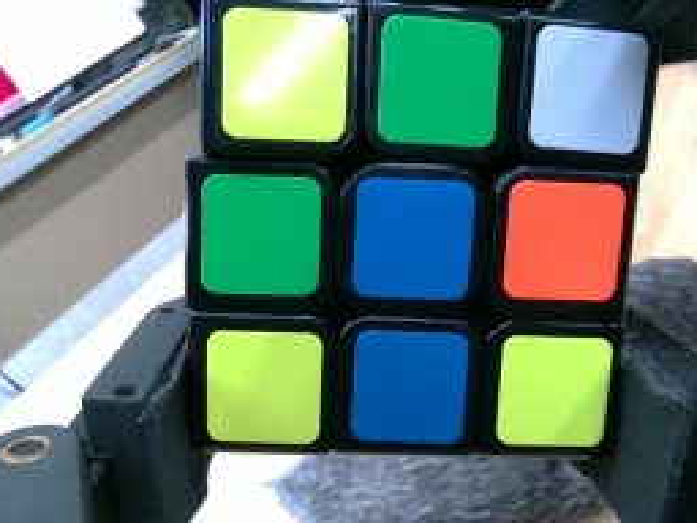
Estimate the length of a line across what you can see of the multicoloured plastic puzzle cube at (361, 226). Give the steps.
True size ≈ 6.3 cm
Endpoints: (190, 221), (631, 234)
Size in the image = sqrt((631 - 190)^2 + (234 - 221)^2) = 441 px
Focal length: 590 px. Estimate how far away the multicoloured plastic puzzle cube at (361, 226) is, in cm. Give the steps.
Distance from the camera = focal length * true size / size in the image = 590 * 6.3 / 441 = 8.4 cm
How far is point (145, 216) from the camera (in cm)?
173.1
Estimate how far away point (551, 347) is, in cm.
8.5
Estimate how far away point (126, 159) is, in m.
1.682
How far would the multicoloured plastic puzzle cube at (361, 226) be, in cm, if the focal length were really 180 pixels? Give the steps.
Distance from the camera = focal length * true size / size in the image = 180 * 6.3 / 441 = 2.6 cm
